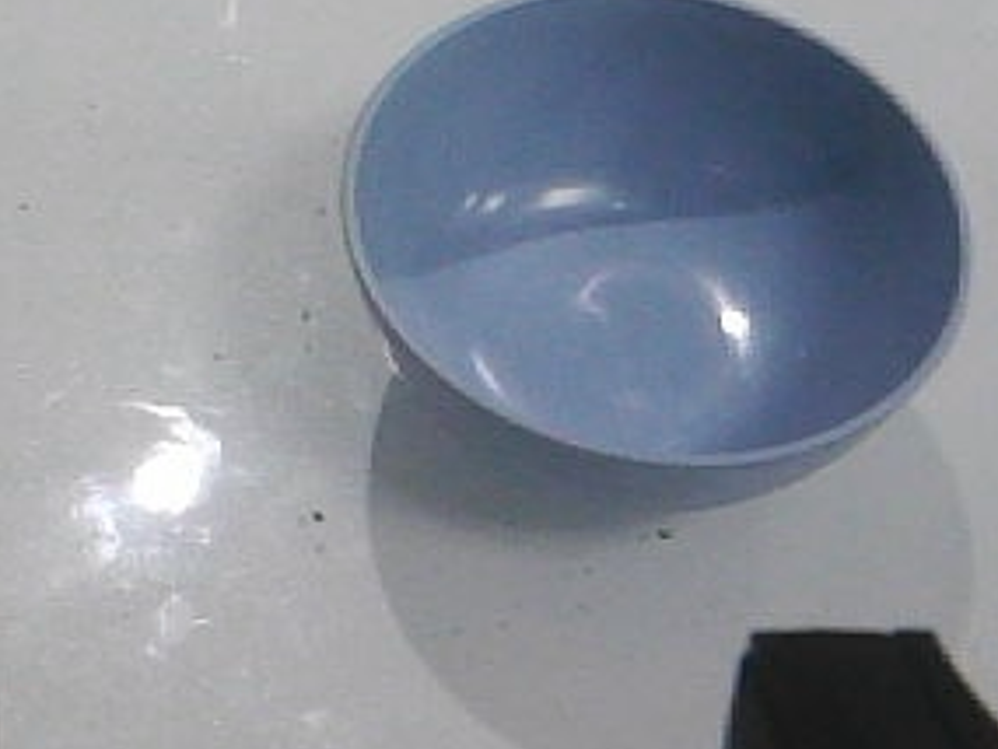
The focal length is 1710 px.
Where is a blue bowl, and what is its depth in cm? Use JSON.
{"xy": [642, 218], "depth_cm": 43.3}
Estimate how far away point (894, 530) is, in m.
0.390
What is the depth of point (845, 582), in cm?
38.1
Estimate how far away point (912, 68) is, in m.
0.476
